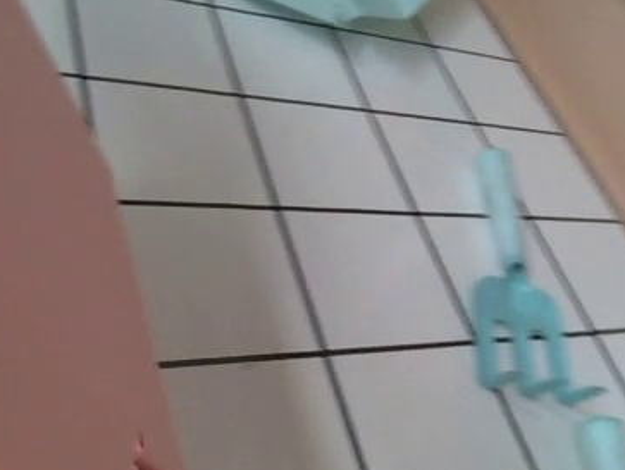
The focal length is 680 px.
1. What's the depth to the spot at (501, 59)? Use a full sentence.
The spot at (501, 59) appears at a camera distance of 25.4 inches.
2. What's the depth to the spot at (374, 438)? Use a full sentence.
The spot at (374, 438) appears at a camera distance of 12.8 inches.
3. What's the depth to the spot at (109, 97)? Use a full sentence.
The spot at (109, 97) appears at a camera distance of 16.4 inches.
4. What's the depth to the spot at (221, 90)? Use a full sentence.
The spot at (221, 90) appears at a camera distance of 18.1 inches.
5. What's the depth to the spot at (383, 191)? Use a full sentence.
The spot at (383, 191) appears at a camera distance of 17.8 inches.
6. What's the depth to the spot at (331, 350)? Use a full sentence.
The spot at (331, 350) appears at a camera distance of 13.9 inches.
